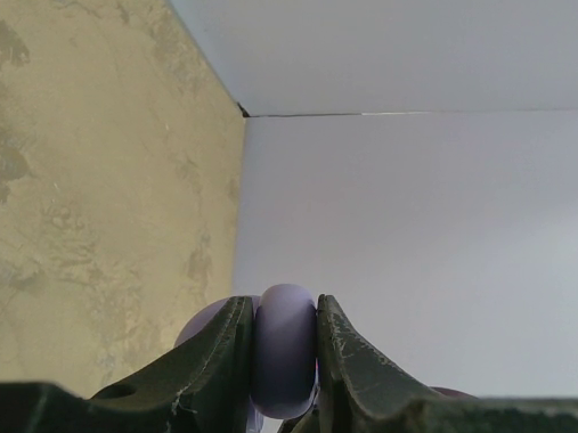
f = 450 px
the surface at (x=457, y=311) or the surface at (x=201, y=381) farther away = surface at (x=457, y=311)
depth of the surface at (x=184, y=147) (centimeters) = 60.6
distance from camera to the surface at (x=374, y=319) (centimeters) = 75.8
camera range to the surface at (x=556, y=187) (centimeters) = 76.4
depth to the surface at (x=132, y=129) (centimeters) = 48.3
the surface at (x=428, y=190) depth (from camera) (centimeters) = 80.2
